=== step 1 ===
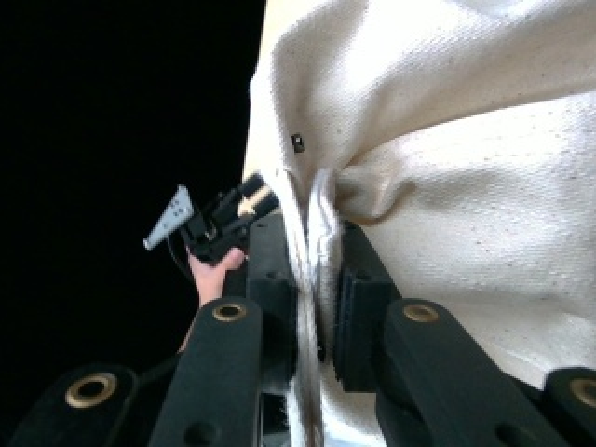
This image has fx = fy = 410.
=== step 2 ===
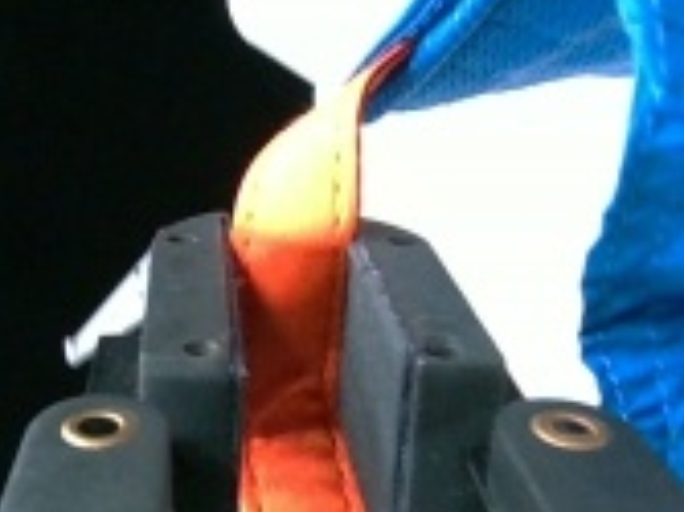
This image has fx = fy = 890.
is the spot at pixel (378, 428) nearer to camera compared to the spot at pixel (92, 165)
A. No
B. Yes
B
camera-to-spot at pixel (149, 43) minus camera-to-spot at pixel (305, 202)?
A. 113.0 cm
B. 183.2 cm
A
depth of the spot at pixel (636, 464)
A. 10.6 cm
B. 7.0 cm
B
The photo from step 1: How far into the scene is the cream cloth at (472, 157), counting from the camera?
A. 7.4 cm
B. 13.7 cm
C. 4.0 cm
B
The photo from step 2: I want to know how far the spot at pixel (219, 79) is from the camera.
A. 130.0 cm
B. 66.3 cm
A
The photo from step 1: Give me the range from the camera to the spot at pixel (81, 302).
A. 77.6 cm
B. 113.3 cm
B
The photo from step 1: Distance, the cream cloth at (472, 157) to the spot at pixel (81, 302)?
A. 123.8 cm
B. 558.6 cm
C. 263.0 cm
A
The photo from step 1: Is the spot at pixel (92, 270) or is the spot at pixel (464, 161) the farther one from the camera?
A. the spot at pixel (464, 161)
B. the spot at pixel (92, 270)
B
